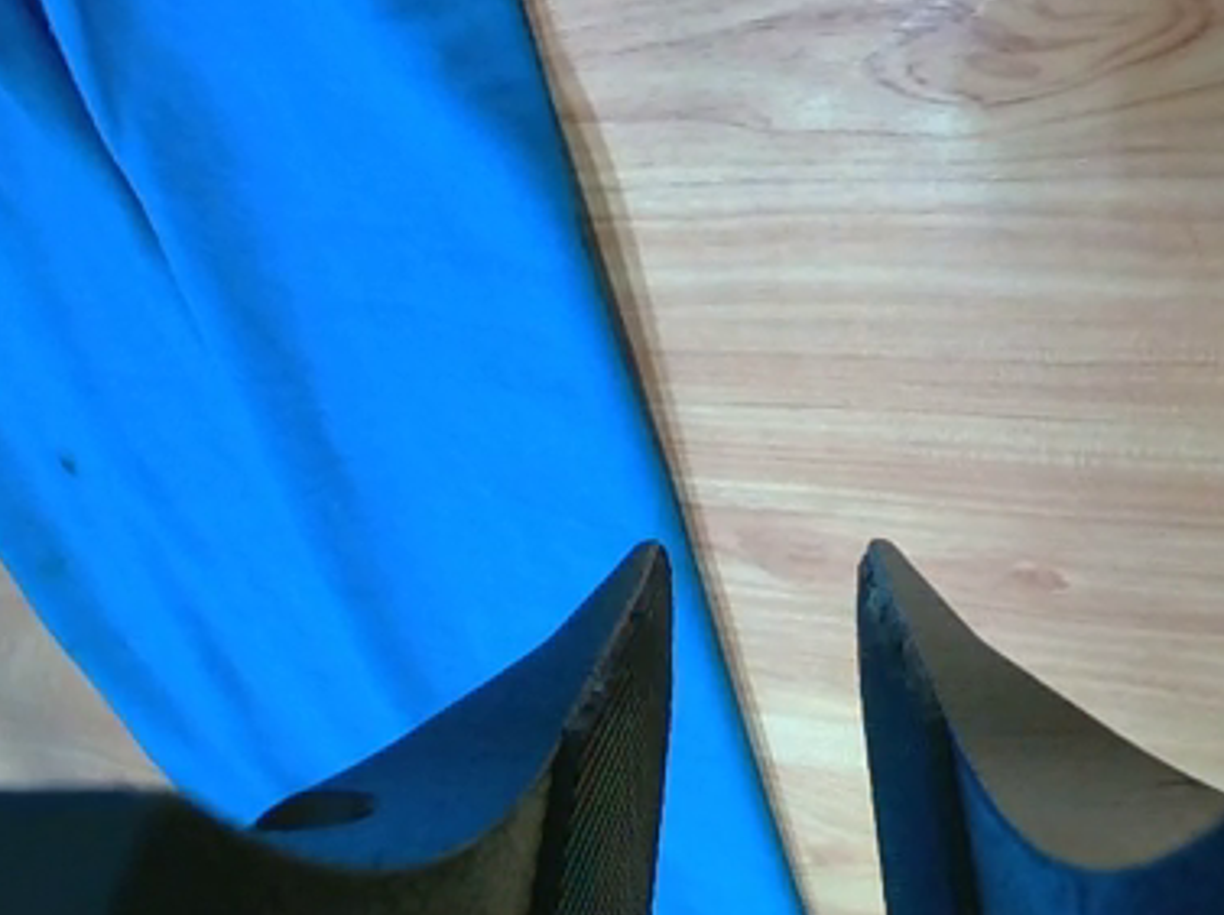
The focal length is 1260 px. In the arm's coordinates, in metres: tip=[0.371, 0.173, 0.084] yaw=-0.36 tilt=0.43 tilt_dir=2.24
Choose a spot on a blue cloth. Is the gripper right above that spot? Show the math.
Blue cloth: pixel (157, 157)
Going straight down, the gripper lands at: (922, 290)
Error right in the image ≈ -0.140 m
Error up in the image ≈ 0.005 m
Image right, in the arm's axes = (cos(yaw), sin(yaw)) = (cos(-0.36), sin(-0.36)) = (0.936, -0.352)
Image up, in the arm's axes = (-sin(yaw), cos(yaw)) = (0.352, 0.936)
Move = error right × image right + error up × image up = -0.140 × (0.936, -0.352) + 0.005 × (0.352, 0.936) = (-0.129, 0.054) m
Target = tip + move = (0.371, 0.173) + (-0.129, 0.054) = (0.242, 0.227) m
Length of the move = √((-0.129)² + 0.054²) = 0.140 m
Lined up (within 0.02 m)? 0.140 ≥ 0.02, so no
